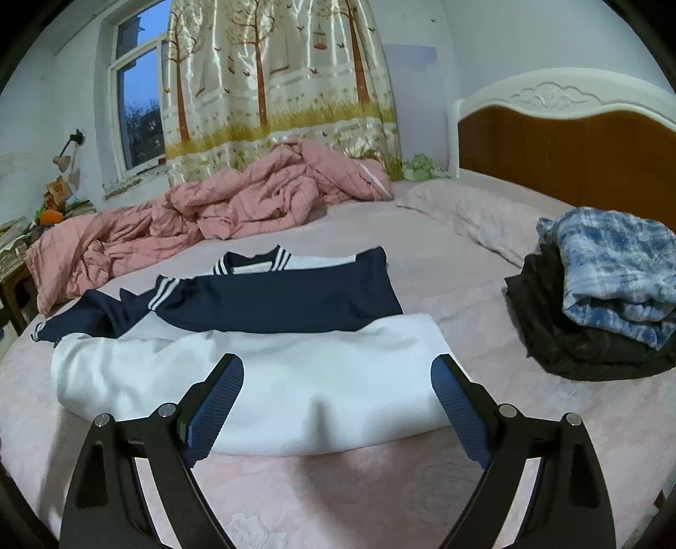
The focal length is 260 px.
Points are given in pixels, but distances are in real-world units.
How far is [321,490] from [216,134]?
1.366 m

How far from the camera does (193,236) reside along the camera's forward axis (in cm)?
77.5

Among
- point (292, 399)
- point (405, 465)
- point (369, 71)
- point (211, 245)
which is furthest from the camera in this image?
point (369, 71)

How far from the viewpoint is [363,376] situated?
0.704ft

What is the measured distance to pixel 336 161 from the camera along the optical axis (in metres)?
0.895

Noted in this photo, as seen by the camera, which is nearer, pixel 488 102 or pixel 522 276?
pixel 522 276

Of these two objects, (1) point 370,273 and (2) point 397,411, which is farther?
(1) point 370,273

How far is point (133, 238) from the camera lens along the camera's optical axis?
0.720 m

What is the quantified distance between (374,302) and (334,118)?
1036 mm

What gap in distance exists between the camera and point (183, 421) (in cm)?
6.1

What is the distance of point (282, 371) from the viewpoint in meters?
0.235

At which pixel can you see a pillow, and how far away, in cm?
(477, 215), 53.0 cm

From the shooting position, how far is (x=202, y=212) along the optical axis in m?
0.784

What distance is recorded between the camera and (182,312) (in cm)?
42.6

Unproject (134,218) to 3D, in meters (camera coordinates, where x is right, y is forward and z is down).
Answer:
(-0.744, 0.715, -0.246)

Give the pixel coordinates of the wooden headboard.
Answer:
[570, 139]

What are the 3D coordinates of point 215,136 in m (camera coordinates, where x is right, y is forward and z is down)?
(-0.596, 1.019, -0.730)

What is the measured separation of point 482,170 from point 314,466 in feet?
4.120

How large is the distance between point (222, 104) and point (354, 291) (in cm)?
116.3
